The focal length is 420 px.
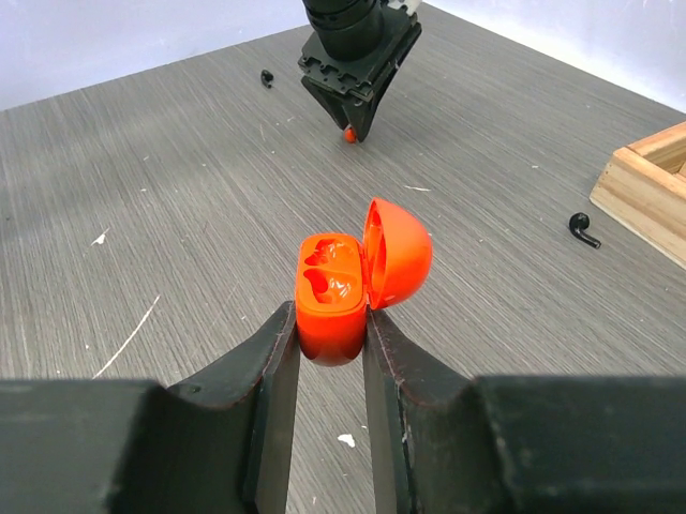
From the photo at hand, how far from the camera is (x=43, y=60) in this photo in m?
0.566

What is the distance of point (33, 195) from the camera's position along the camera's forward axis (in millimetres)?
417

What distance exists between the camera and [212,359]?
28.9 cm

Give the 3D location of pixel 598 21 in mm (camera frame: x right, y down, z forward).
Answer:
(329, -303, 525)

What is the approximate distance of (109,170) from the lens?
43.8cm

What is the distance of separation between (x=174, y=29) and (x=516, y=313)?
622 mm

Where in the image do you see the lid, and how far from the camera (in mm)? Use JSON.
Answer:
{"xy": [398, 251], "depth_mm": 113}

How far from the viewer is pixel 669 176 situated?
0.315m

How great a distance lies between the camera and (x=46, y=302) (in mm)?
327

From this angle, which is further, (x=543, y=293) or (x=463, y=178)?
(x=463, y=178)

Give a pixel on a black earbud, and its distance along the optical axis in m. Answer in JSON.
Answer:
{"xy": [582, 228], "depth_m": 0.347}

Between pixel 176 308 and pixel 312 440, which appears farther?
pixel 176 308

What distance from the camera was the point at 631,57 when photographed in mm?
510

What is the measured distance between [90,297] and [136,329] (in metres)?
0.056

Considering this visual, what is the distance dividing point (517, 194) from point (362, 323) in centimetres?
32.1

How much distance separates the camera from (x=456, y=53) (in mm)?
588

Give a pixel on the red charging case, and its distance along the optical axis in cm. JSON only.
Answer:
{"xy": [328, 311], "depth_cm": 11.2}

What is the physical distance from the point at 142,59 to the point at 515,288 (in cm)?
61.5

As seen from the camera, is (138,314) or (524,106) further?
(524,106)

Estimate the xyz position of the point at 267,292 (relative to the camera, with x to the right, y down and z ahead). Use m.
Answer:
(-0.054, 0.024, 0.325)
